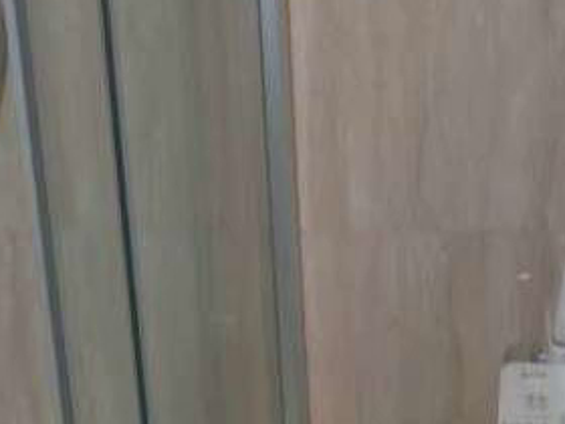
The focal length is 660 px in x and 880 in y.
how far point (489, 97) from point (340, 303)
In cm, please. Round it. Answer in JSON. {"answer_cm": 33}
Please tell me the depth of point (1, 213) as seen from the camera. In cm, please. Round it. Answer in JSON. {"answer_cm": 118}
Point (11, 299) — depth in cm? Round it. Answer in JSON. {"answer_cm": 119}
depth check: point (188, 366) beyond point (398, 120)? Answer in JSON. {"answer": false}
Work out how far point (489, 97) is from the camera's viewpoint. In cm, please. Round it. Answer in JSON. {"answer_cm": 93}
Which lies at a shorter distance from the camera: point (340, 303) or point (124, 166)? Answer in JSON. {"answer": "point (124, 166)"}
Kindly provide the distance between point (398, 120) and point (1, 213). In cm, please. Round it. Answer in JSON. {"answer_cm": 65}
